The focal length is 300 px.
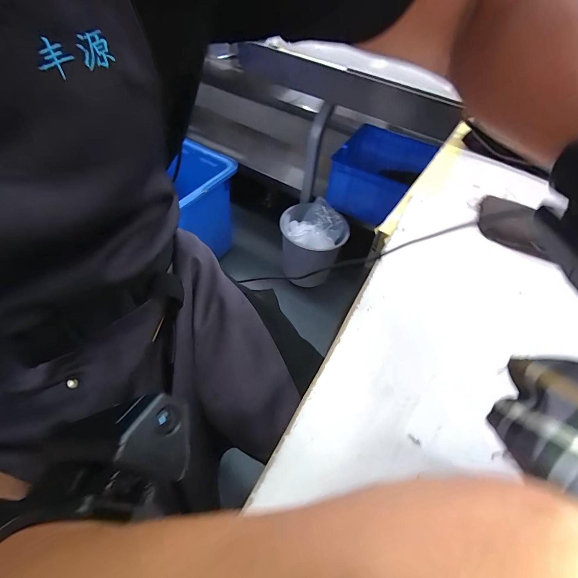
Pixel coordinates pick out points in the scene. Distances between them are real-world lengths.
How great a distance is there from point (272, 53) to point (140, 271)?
2.787 feet

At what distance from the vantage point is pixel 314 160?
110.2cm

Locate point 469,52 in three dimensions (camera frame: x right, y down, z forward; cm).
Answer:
(13.5, -17.6, 22.5)

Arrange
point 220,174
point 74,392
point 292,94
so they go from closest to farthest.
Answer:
point 74,392
point 220,174
point 292,94

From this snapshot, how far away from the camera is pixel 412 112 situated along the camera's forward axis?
97.4cm

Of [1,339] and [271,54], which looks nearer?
[1,339]

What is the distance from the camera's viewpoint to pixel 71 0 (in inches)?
6.10

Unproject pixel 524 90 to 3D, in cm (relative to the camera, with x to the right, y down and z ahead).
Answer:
(15.4, -13.0, 19.8)

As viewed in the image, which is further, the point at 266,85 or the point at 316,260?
the point at 266,85

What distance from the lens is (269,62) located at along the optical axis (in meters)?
0.89

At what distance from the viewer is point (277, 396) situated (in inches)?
13.46

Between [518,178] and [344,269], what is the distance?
67.8 cm

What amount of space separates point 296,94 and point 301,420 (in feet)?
6.43

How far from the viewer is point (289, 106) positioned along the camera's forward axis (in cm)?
189.2

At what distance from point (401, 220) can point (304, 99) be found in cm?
166.4

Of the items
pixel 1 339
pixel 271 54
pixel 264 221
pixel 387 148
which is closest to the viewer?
pixel 1 339

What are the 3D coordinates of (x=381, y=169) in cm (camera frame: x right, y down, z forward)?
(40.6, -52.0, 132.1)

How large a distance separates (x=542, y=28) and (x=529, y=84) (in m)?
0.03

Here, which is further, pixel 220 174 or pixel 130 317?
pixel 220 174

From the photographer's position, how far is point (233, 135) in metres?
1.64

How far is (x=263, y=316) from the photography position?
39.5cm

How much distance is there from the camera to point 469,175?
1.861 feet

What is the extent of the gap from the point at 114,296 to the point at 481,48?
0.38m
